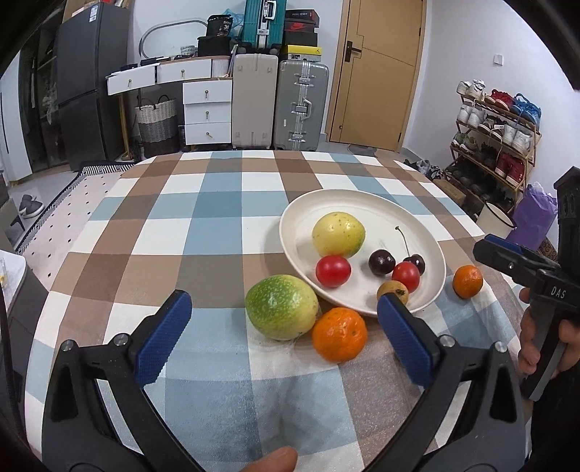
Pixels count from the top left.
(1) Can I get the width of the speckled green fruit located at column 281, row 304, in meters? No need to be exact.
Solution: Approximately 0.05 meters.
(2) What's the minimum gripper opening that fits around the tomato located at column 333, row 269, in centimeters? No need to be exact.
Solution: I'd put it at 3 centimeters.
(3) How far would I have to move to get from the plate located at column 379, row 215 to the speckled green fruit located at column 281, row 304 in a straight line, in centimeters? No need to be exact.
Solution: It's about 22 centimeters.
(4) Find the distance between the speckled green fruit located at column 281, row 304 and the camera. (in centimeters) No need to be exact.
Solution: Estimated at 14 centimeters.
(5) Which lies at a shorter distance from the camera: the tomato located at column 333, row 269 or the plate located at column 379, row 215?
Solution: The nearer one is the tomato.
